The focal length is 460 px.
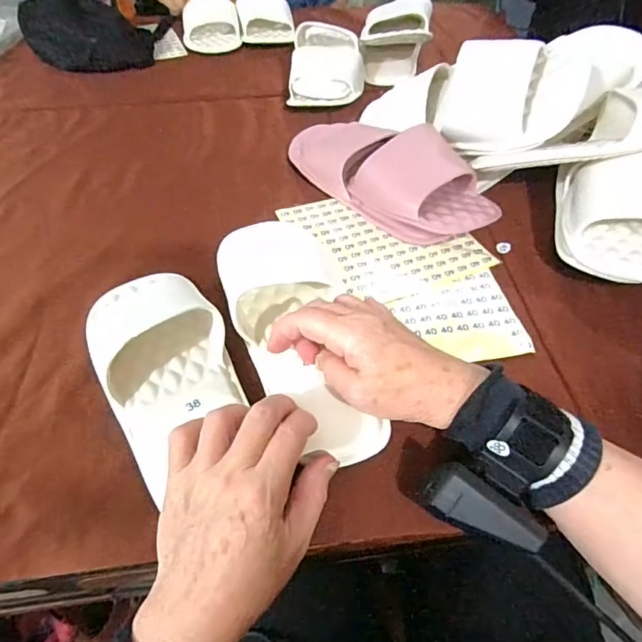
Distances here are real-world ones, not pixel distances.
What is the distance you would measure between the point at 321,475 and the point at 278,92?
580mm

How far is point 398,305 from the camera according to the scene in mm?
410

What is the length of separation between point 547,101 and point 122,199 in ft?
1.483

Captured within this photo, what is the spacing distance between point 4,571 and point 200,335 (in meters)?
0.190

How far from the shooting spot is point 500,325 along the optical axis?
395 millimetres

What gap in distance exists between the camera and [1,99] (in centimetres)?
65.6

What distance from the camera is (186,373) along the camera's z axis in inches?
13.44

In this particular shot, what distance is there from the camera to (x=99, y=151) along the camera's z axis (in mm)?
567

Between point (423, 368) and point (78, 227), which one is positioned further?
point (78, 227)

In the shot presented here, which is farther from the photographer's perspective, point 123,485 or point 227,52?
point 227,52

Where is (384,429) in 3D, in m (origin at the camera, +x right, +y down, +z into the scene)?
(0.044, 0.075, 0.318)

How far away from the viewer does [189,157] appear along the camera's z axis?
0.567m

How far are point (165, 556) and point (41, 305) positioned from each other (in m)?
0.262

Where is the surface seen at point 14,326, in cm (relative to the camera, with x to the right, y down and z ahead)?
(-25.9, 0.5, 38.9)

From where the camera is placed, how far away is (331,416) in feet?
1.057

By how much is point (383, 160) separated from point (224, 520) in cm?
36.2

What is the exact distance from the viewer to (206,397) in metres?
0.329

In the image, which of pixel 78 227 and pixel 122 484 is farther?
pixel 78 227

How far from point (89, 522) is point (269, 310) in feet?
0.637

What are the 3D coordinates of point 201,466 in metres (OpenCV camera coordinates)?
(-0.069, 0.084, 0.265)

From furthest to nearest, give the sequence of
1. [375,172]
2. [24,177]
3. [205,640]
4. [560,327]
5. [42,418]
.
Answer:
[24,177] → [375,172] → [560,327] → [42,418] → [205,640]

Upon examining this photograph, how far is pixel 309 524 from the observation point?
268 millimetres

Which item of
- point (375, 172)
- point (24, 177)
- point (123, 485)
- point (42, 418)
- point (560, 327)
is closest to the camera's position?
point (123, 485)
